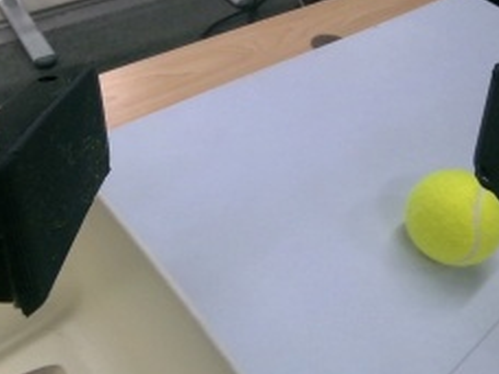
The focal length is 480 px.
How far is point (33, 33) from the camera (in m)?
1.54
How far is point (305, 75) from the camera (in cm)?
48.9
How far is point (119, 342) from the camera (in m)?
0.26
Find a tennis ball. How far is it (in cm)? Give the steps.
Location: (454, 213)
Edges: (418, 183), (489, 254)
Span in the image = √((489 − 418)² + (254 − 183)²) = 100 px
Real span ≈ 6.3 cm
Distance = focal length × real span / span in the image = 480 × 6.3 / 100 = 30.2 cm
